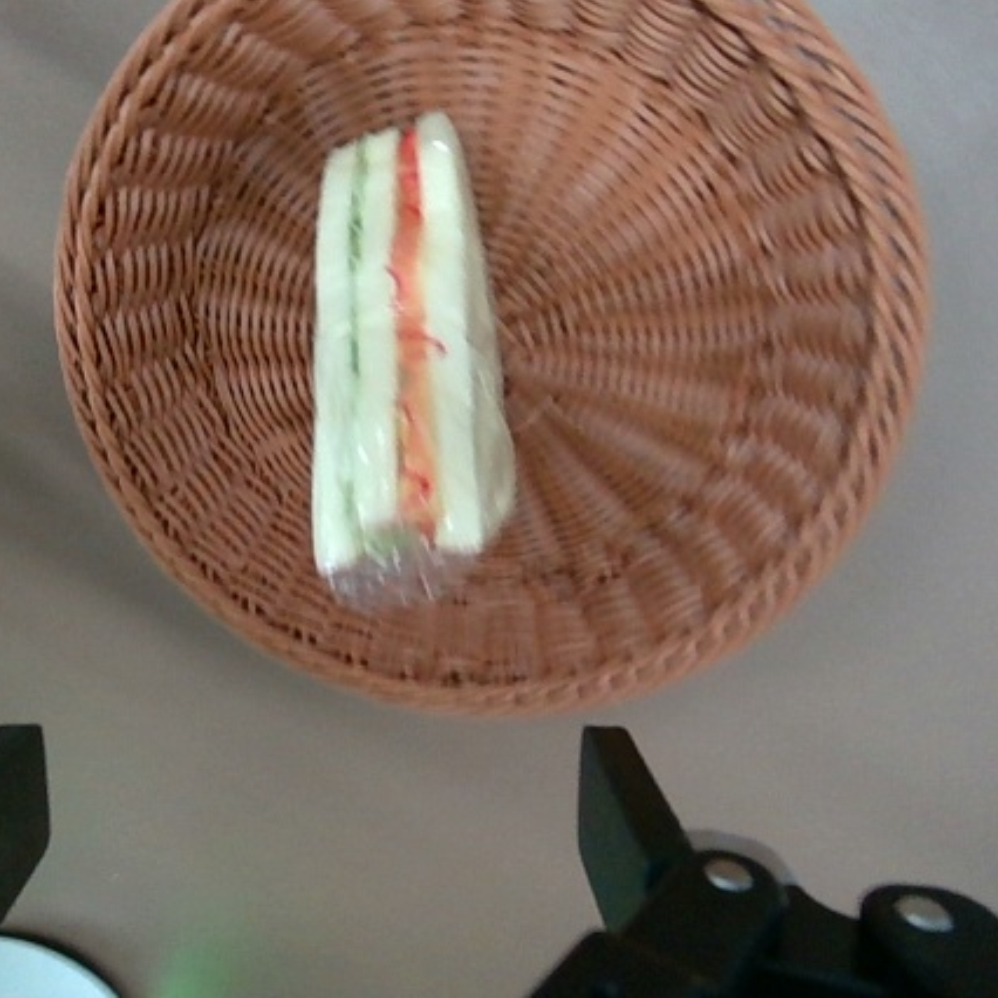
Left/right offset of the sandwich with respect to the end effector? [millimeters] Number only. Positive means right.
18
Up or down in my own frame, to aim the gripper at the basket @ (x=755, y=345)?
up
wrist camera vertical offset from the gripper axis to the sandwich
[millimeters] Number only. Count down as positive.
-61
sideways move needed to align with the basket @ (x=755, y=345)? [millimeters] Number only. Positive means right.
147
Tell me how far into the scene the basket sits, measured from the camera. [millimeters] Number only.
330
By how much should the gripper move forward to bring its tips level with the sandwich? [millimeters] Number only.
121
